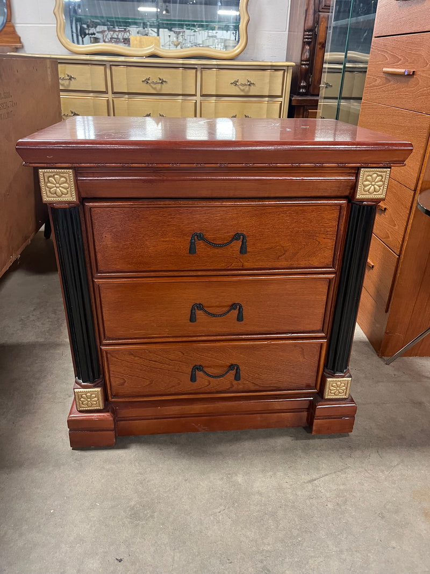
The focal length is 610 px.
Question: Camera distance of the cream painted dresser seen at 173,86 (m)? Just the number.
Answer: 2.84

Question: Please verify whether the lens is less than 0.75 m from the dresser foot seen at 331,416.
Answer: No.

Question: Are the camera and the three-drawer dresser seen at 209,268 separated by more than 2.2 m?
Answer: No.

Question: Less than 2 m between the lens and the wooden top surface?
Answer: Yes.

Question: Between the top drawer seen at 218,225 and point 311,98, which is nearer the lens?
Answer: top drawer seen at 218,225

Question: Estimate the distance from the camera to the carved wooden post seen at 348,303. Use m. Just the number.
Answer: 1.34

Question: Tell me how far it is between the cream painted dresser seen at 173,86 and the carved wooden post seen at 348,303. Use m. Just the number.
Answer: 1.85

